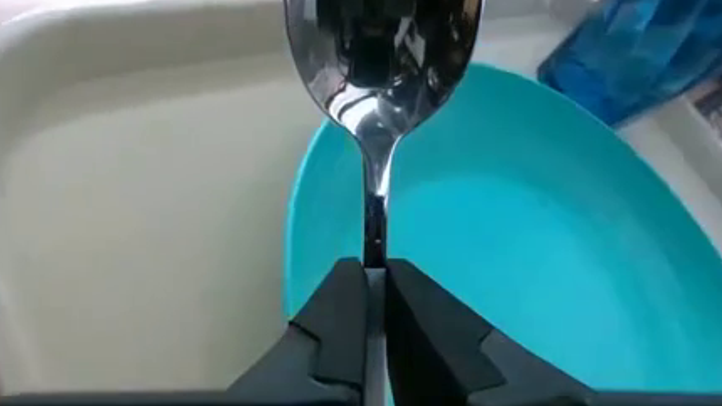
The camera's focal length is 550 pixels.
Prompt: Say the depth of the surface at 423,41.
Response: 10.8 centimeters or so.

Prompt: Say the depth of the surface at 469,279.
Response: 24.5 centimeters or so.

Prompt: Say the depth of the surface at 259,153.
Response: 23.3 centimeters or so.

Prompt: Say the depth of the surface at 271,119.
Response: 24.4 centimeters or so.

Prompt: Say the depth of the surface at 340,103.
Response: 11.0 centimeters or so.

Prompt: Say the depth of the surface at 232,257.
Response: 20.4 centimeters or so.

